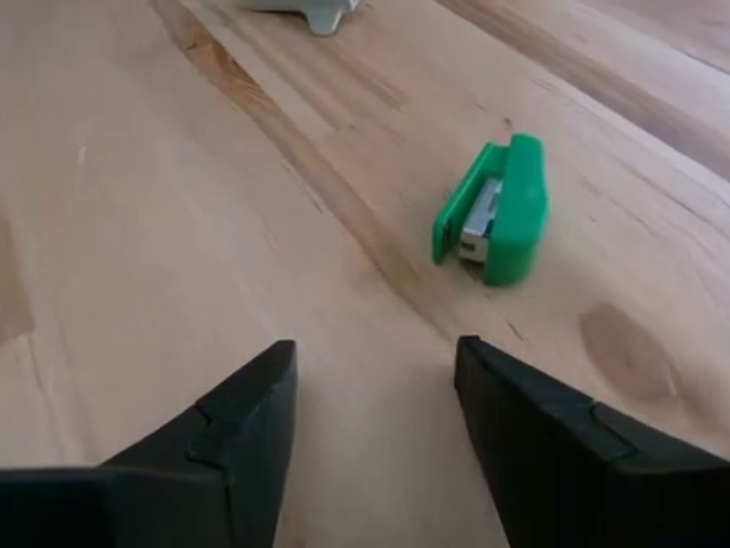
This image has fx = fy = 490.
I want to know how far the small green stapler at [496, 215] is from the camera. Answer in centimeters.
About 10.7 centimeters
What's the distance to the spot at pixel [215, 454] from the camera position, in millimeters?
About 60 millimeters
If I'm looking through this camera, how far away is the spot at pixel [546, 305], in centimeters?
About 11.6 centimeters
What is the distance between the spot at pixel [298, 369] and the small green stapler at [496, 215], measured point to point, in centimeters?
About 5.4 centimeters
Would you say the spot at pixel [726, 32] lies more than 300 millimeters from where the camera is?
No
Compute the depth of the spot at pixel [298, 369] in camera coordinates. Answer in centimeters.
About 10.7 centimeters
